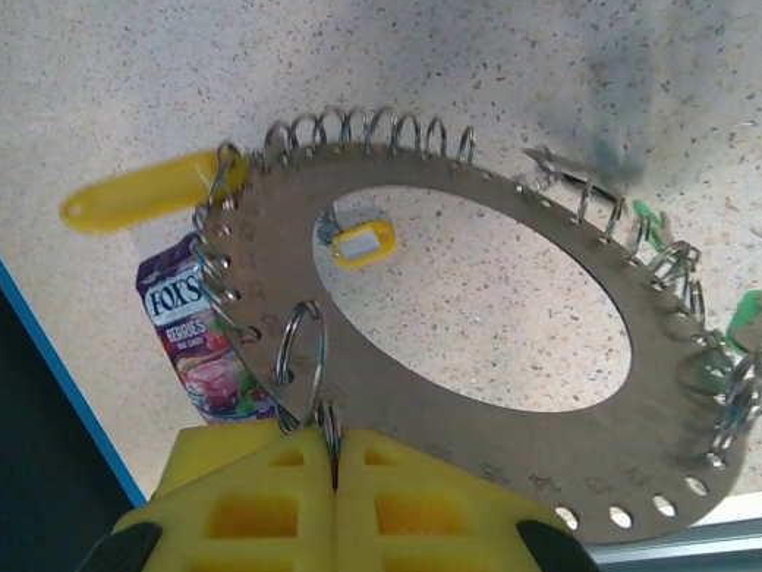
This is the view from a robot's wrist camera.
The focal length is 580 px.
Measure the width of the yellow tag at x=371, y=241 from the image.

0.023 metres

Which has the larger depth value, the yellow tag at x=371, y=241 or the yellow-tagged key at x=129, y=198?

The yellow tag

